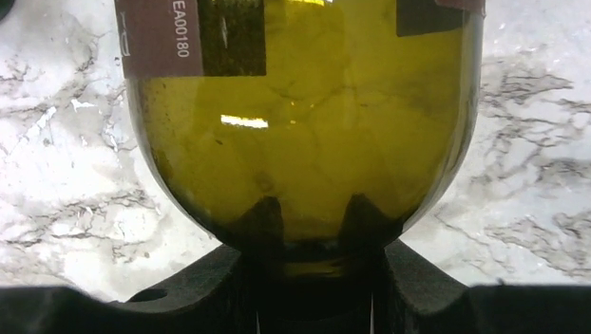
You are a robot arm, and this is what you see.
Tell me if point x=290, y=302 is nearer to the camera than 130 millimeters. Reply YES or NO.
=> YES
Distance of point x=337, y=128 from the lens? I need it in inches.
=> ~3.2 inches
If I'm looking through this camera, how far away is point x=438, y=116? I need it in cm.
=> ~8.6 centimeters
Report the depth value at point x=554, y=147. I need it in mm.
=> ~232 millimeters
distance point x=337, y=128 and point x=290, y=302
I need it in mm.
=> ~48 millimeters
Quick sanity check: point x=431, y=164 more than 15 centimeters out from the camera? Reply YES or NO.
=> NO
